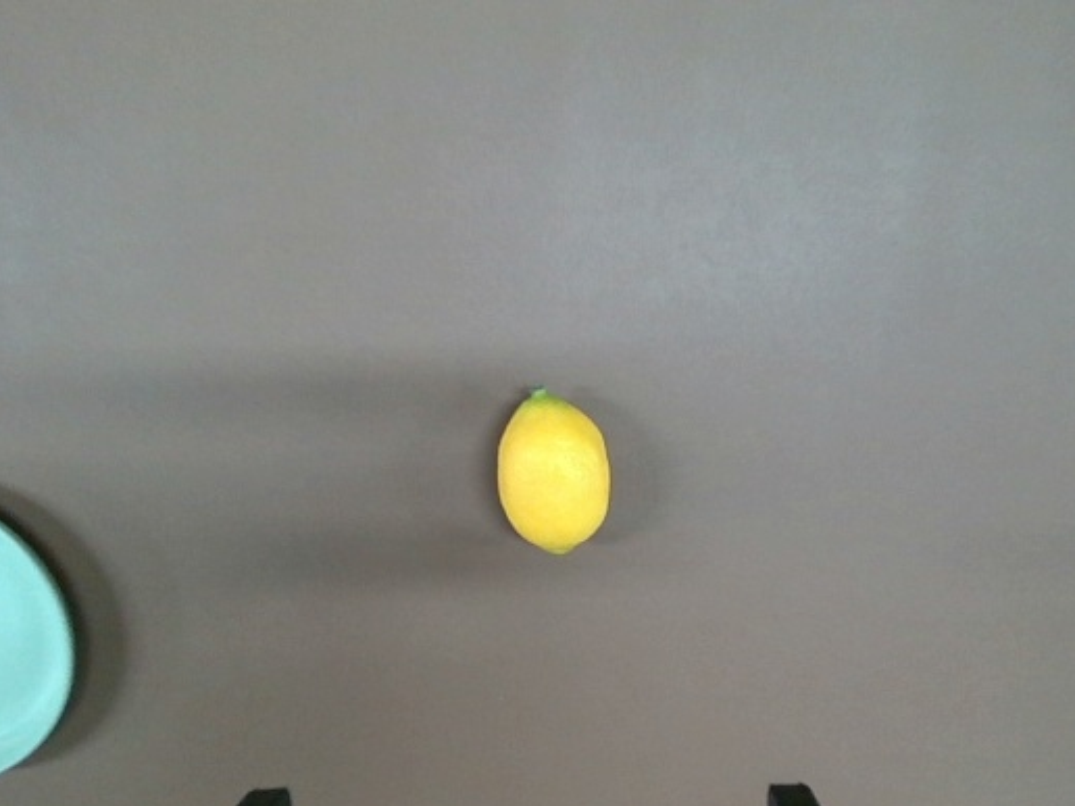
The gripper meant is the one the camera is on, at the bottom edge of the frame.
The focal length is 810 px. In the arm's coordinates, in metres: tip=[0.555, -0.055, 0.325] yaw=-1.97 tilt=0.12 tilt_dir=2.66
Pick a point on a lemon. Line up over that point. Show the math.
Lemon: at (551, 471)
Where the gripper would land: (565, 496)
Gap right in the picture ≈ -0.008 m
Gap up in the picture ≈ 0.013 m
Picture right, in the arm's axes = (cos(yaw), sin(yaw)) = (cos(-1.97), sin(-1.97)) = (-0.389, -0.921)
Picture up, in the arm's axes = (-sin(yaw), cos(yaw)) = (0.921, -0.389)
Move = gap right × picture right + gap up × picture up = -0.008 × (-0.389, -0.921) + 0.013 × (0.921, -0.389) = (0.015, 0.002) m
New position = tip + move = (0.555, -0.055) + (0.015, 0.002) = (0.570, -0.053) m
Distance to move = √(0.015² + 0.002²) = 0.015 m
Lined up to begin with (within 0.02 m)? 0.015 < 0.02, so yes
